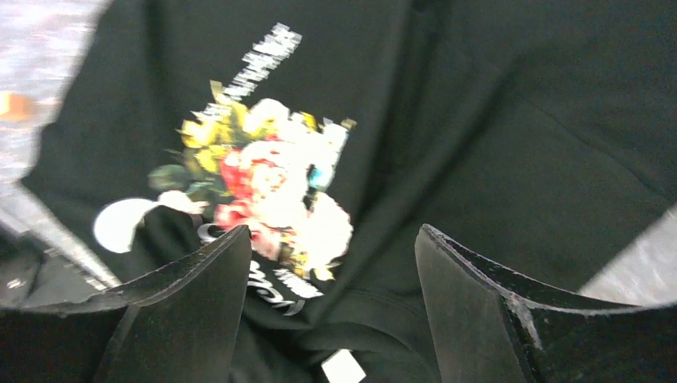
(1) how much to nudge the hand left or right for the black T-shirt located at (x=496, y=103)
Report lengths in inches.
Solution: My estimate is 4.5 inches right.
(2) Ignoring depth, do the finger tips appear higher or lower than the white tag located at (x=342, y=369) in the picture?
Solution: In the picture, the finger tips appear higher than the white tag located at (x=342, y=369).
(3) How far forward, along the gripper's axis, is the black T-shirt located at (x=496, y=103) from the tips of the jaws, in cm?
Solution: 12.2 centimetres forward.
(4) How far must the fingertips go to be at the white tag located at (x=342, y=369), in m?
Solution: 0.163 metres away.
